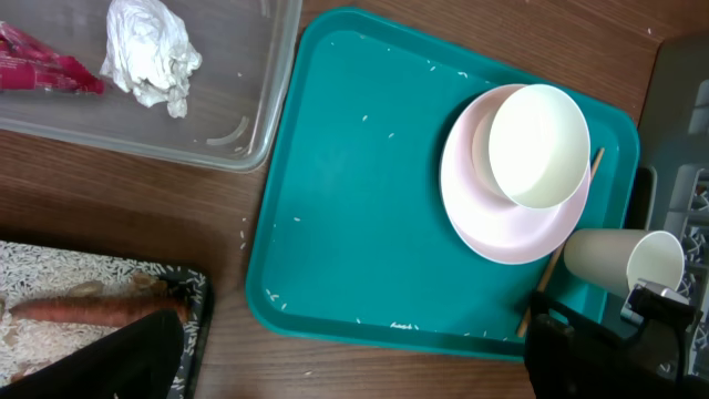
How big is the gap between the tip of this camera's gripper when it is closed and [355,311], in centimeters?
27.2

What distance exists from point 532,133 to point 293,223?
27.1 centimetres

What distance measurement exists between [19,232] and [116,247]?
69 mm

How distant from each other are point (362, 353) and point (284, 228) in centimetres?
15.2

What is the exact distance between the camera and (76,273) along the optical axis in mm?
287

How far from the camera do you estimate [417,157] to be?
361 millimetres

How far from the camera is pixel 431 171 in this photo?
366 mm

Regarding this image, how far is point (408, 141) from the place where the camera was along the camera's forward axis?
1.170 ft

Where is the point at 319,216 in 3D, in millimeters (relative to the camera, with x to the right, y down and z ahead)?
(-34, 15, 339)

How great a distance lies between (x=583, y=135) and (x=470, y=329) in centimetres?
23.2

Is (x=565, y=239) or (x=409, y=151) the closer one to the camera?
(x=409, y=151)

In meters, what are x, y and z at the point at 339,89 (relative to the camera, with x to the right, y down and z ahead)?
(-0.015, -0.104, 0.335)

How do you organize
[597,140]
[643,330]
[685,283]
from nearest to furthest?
1. [643,330]
2. [685,283]
3. [597,140]

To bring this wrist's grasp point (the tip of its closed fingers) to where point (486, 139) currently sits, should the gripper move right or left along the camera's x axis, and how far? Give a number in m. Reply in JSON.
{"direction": "right", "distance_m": 0.120}

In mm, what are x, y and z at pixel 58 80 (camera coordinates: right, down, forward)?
(-208, -84, 249)

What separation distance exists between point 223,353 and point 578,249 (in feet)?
1.263

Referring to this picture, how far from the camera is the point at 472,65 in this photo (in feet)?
1.194

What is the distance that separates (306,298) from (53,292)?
0.203 meters

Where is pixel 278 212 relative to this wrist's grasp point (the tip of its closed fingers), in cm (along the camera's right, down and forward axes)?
(-6.9, -2.3, 23.3)

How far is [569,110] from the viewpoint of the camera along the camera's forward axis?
0.348 m

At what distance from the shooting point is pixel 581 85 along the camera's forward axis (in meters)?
0.414

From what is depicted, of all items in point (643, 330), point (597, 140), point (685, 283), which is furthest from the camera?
point (597, 140)

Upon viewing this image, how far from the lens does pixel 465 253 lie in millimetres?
384

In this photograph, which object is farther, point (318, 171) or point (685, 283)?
point (685, 283)

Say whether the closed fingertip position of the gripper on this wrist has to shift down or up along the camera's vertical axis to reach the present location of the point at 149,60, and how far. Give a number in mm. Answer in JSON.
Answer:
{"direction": "up", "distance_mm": 134}

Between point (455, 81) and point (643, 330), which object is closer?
point (643, 330)

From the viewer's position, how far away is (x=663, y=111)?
0.420 meters
